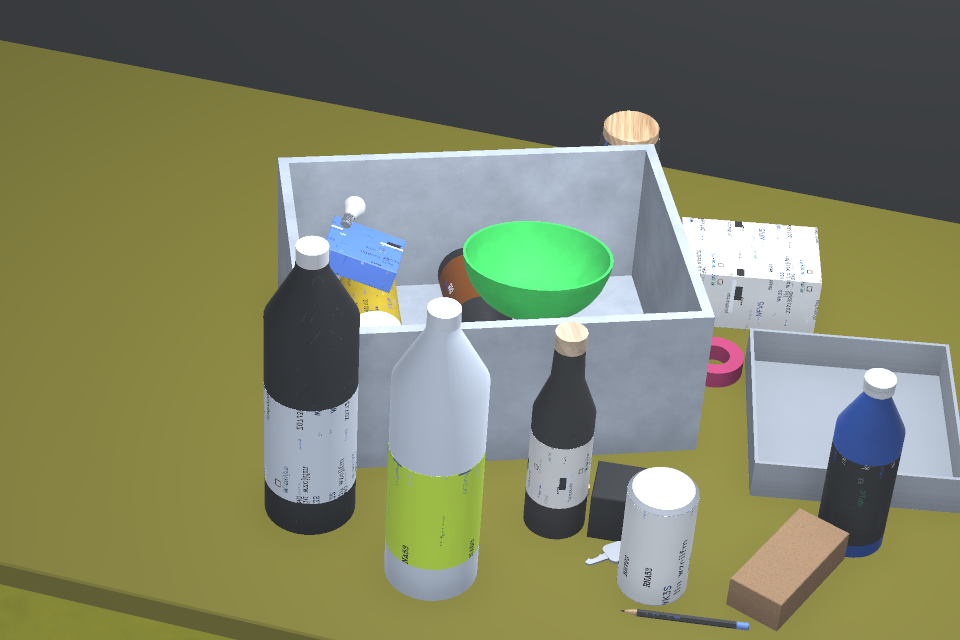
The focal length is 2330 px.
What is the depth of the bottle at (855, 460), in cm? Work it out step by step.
Real size ≈ 6.3 cm
Edge pixels: (830, 455), (897, 469)
Apparent size = √((897 − 830)² + (469 − 455)²) = 68 px
Distance = focal length × real size / apparent size = 2330 × 6.3 / 68 = 215.9 cm
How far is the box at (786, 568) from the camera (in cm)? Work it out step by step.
Real size ≈ 6.3 cm
Edge pixels: (763, 546), (812, 592)
Apparent size = √((812 − 763)² + (592 − 546)²) = 67 px
Distance = focal length × real size / apparent size = 2330 × 6.3 / 67 = 219.1 cm
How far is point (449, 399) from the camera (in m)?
2.03
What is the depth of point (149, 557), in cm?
219.7
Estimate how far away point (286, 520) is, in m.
2.23
